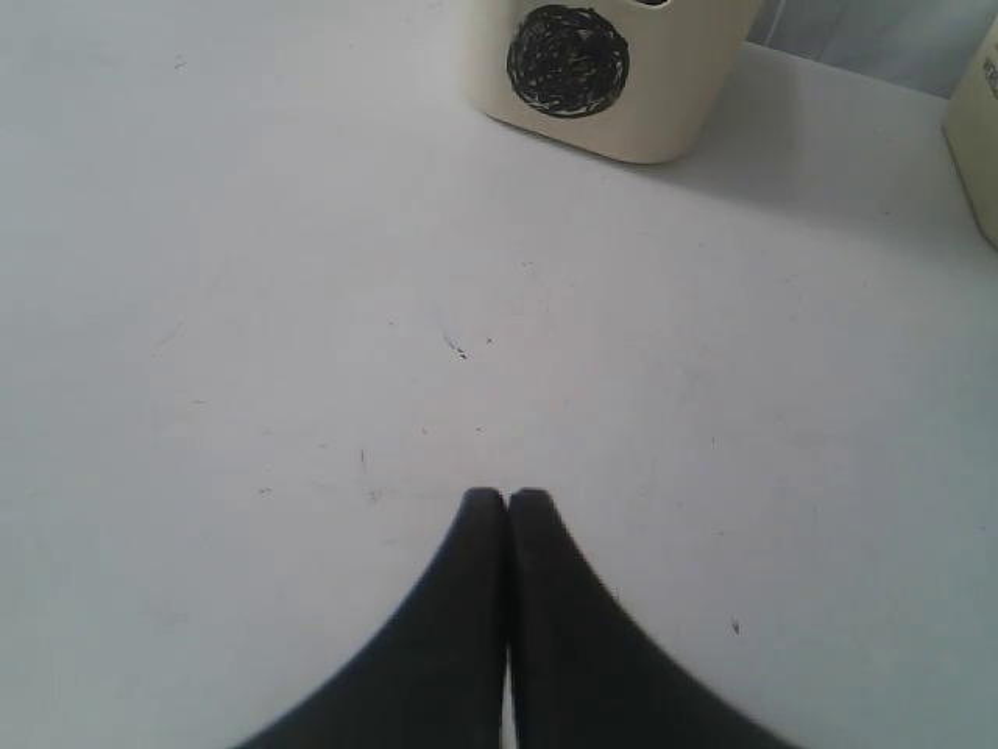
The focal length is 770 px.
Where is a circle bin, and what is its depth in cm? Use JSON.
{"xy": [601, 64], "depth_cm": 42.3}
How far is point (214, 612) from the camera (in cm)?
22.5
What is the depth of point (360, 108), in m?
0.45
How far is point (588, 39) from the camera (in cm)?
41.6
